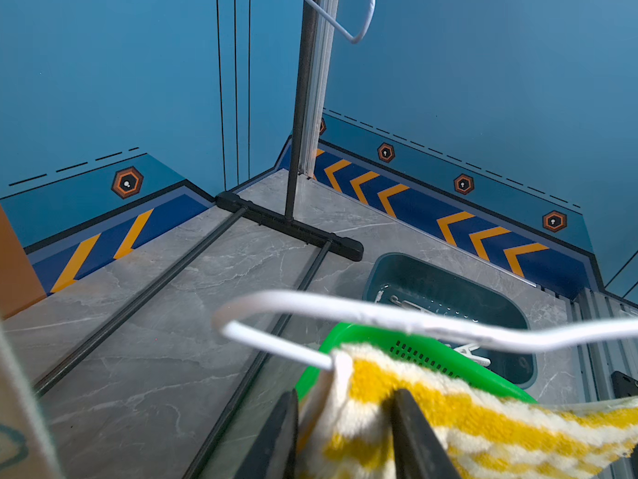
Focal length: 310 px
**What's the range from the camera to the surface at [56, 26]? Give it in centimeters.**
Maybe 34.7 centimeters.

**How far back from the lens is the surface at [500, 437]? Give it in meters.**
Depth: 0.102 meters.

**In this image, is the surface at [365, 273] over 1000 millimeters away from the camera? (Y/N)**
N

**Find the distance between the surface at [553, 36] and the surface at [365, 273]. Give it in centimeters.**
That's roughly 50.9 centimeters.

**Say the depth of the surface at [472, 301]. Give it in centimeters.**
Its depth is about 50.9 centimeters.

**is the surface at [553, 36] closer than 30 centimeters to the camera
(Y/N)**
N

